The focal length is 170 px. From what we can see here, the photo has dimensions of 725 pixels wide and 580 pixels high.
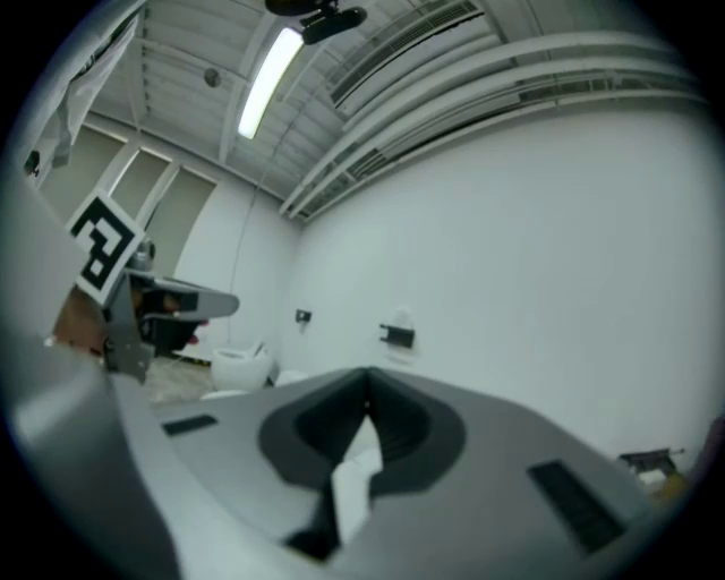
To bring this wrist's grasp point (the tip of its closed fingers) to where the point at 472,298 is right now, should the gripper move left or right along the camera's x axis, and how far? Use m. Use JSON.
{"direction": "right", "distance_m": 0.473}

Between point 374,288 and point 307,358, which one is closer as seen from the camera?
point 374,288

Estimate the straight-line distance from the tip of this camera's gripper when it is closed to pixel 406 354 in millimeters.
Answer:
812

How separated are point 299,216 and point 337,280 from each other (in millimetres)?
1866

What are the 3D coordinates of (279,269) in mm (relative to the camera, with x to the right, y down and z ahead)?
(-1402, -236, 2504)

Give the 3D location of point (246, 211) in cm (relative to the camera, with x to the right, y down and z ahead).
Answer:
(-186.5, -111.6, 217.0)

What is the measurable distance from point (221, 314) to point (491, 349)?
80.2 cm

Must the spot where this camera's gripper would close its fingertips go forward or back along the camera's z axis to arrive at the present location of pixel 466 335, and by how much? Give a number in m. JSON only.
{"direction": "forward", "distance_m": 0.551}

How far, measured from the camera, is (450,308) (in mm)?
746

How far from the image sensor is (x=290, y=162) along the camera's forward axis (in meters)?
1.923

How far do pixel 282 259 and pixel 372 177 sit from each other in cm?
185.9

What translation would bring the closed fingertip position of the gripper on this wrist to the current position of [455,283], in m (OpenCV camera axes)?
(0.429, -0.054, 0.658)

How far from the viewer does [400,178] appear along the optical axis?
134.7 cm

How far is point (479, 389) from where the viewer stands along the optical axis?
54.3 centimetres

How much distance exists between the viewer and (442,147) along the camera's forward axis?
110.7 centimetres

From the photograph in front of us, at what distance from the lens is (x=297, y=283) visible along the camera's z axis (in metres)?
2.177

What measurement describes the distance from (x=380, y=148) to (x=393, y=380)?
1812 mm

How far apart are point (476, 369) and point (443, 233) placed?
0.707 m

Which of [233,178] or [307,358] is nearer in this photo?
[307,358]

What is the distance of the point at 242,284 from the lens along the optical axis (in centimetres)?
211.5

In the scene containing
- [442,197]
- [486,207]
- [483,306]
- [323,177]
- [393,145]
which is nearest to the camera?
[483,306]

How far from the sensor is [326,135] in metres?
1.514

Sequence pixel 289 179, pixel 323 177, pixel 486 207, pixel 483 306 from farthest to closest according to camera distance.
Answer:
pixel 289 179, pixel 323 177, pixel 486 207, pixel 483 306

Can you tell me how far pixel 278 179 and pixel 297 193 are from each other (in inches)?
26.31

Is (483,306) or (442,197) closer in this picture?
(483,306)

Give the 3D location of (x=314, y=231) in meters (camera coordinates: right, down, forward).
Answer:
(-0.784, -0.765, 2.366)

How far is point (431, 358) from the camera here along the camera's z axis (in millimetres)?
732
